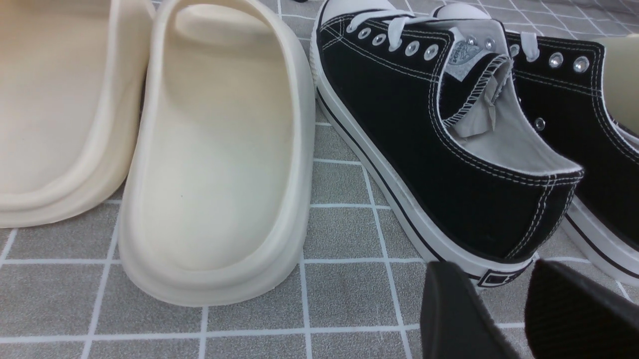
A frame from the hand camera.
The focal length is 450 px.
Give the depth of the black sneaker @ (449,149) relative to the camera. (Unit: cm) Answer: Seen from the camera, the black sneaker @ (449,149) lies at a depth of 24.8 cm.
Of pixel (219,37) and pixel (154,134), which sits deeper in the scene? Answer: Of the two, pixel (219,37) and pixel (154,134), the farther is pixel (219,37).
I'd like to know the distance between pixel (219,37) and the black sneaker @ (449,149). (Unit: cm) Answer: As the crow flies, pixel (219,37) to the black sneaker @ (449,149) is 19.7 cm.
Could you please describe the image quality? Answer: Slightly soft and grainy, with a hazy look
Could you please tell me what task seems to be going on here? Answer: The gripper seems to be handling or arranging shoes on a tiled surface.
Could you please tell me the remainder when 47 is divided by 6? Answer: 5
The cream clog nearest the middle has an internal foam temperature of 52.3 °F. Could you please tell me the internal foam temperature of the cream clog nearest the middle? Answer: 52.3 °F
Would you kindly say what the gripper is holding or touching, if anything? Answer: Nothing clearly held; it's by a black sneaker's heel
